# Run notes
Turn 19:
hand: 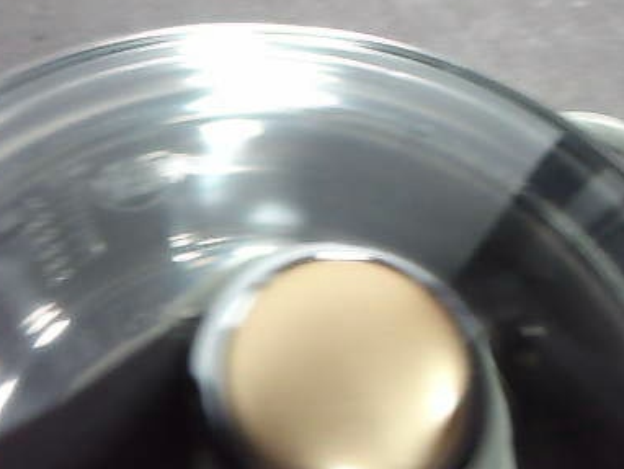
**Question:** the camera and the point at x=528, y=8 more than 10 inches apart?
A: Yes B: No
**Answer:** A

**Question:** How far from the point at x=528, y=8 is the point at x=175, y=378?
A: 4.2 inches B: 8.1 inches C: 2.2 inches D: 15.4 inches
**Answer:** D

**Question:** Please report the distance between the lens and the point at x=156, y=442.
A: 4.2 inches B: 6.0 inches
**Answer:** A

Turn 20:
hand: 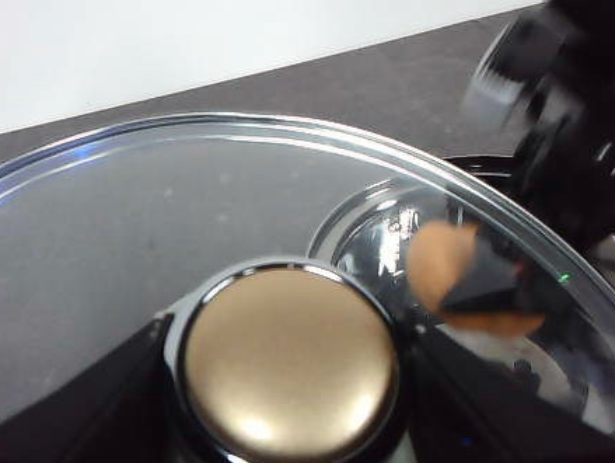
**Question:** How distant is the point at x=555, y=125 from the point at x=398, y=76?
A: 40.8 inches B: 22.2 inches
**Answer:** B

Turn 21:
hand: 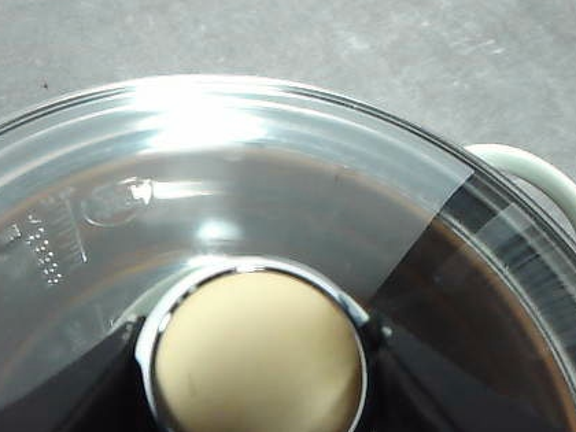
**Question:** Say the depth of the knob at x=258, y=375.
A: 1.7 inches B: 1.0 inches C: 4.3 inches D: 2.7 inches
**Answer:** C

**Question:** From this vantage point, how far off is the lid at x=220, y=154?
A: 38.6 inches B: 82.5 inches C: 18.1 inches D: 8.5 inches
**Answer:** D

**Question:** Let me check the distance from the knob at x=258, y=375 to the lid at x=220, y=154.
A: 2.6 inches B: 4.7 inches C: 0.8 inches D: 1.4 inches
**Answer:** B

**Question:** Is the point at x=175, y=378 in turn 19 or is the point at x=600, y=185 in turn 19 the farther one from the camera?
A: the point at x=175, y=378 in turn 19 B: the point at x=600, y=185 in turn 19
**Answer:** B

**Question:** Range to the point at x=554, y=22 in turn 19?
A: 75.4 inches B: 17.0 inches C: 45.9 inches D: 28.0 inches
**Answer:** B

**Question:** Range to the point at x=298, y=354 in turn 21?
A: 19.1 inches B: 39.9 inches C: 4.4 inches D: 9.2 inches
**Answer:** C

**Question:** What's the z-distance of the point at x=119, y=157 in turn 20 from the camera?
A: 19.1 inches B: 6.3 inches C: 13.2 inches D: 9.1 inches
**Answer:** D

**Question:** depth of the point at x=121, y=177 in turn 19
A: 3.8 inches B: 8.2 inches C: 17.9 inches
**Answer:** B

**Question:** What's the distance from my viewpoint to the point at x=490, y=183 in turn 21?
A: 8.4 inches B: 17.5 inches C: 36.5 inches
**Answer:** A

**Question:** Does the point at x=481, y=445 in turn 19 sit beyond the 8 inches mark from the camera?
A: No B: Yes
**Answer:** A

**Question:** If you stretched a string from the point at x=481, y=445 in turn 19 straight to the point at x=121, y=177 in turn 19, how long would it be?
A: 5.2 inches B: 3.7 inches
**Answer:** A

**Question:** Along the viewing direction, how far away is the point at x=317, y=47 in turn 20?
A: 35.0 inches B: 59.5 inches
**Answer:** A

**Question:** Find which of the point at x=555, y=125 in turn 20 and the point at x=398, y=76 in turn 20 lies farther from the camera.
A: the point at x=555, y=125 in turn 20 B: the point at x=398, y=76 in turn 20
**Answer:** B

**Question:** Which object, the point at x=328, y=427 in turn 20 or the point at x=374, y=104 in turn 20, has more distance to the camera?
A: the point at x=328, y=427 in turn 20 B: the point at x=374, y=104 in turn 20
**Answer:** B

